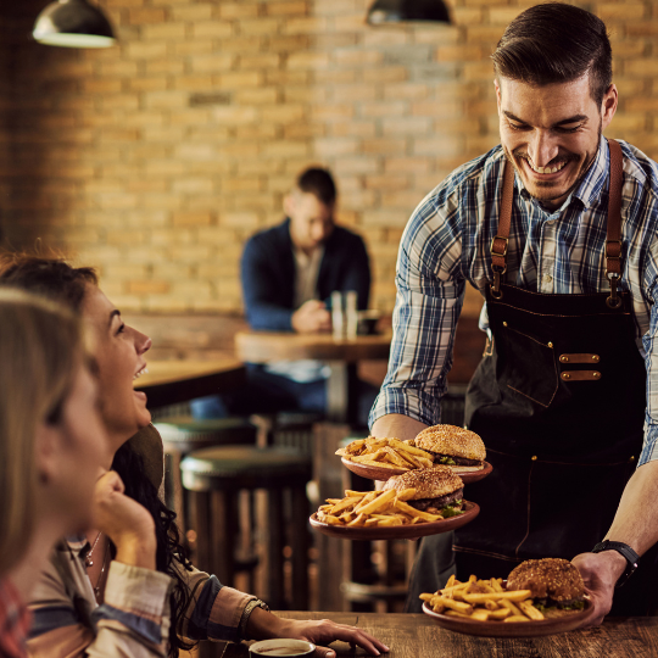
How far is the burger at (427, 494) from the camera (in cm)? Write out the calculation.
Edges: (392, 487), (463, 484)
Real size ~ 10.9 cm
Apparent size = sqrt((463 - 392)**2 + (487 - 484)**2) = 71 px
Focal length ~ 1040 px
Distance = focal length * real size / apparent size = 1040 * 10.9 / 71 = 159.7 cm
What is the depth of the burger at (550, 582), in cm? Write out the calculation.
Edges: (508, 575), (585, 592)
Real size ~ 10.8 cm
Apparent size = sqrt((585 - 508)**2 + (592 - 575)**2) = 79 px
Distance = focal length * real size / apparent size = 1040 * 10.8 / 79 = 142.2 cm
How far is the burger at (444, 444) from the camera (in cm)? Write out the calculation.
Edges: (412, 443), (485, 447)
Real size ~ 12.6 cm
Apparent size = sqrt((485 - 412)**2 + (447 - 443)**2) = 73 px
Distance = focal length * real size / apparent size = 1040 * 12.6 / 73 = 179.5 cm
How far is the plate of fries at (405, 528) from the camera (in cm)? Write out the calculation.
Edges: (309, 523), (478, 513)
Real size ~ 24.9 cm
Apparent size = sqrt((478 - 309)**2 + (523 - 513)**2) = 169 px
Distance = focal length * real size / apparent size = 1040 * 24.9 / 169 = 153.2 cm
